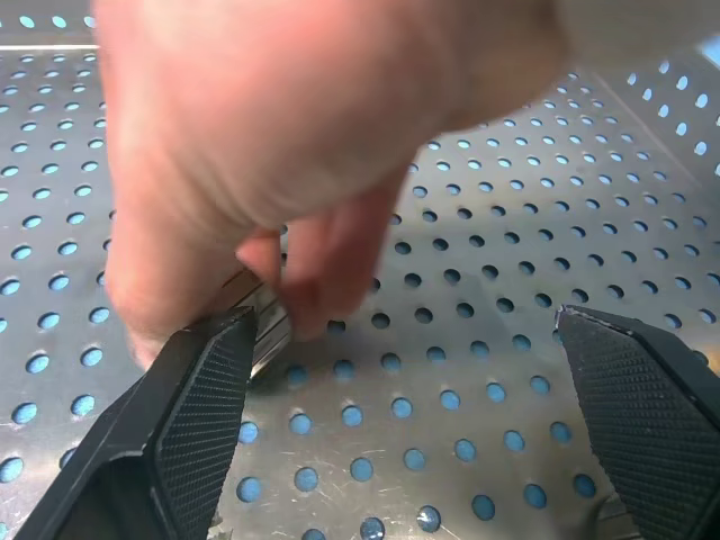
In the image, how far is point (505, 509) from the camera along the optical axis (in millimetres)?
124

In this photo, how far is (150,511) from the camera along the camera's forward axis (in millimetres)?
60

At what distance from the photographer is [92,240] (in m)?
0.165

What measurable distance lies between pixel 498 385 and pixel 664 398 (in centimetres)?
8.0

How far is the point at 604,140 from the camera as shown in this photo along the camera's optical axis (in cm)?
24.0

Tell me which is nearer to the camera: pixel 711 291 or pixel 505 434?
pixel 505 434

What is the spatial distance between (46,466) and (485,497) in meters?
0.121

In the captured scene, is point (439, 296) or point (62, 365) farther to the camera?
point (439, 296)

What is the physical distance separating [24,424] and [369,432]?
0.098 metres

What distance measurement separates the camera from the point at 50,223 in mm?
167

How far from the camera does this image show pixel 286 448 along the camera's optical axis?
5.04 inches

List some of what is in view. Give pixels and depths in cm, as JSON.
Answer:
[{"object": "roller", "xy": [267, 329], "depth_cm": 11.5}]

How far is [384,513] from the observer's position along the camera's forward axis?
0.396ft

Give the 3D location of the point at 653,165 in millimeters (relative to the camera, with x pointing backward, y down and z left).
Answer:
(-229, -54, -156)

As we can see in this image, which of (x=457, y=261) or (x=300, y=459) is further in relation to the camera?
(x=457, y=261)

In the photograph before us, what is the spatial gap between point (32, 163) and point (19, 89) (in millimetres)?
59

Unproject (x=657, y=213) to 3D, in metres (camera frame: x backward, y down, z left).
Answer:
(-0.207, -0.027, -0.143)

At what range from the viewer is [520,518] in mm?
123
